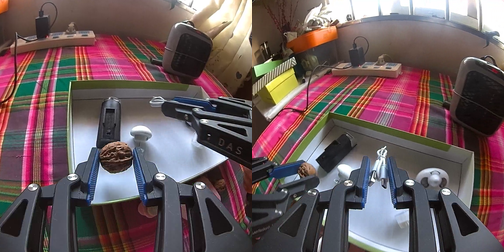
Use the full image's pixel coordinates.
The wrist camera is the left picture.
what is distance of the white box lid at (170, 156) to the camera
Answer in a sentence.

The range from the camera to the white box lid at (170, 156) is 15.8 cm.

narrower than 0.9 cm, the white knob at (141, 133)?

no

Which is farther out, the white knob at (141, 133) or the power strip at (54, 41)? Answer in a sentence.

Looking at the white knob at (141, 133) and the power strip at (54, 41), the one further back is the power strip.

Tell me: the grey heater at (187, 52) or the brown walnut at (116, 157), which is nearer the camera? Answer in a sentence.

Of the grey heater at (187, 52) and the brown walnut at (116, 157), nearest the camera position is the brown walnut.

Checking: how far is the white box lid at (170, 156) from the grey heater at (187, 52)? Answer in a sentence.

The direct distance between the white box lid at (170, 156) and the grey heater at (187, 52) works out to 23.4 cm.

